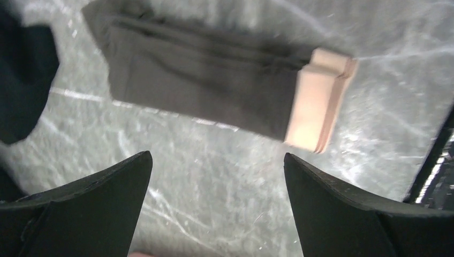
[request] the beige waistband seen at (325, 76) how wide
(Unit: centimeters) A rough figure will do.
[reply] 4 cm.
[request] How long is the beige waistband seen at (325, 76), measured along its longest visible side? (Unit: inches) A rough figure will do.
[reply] 3 in.
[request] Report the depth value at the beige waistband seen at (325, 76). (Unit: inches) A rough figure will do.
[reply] 7 in.
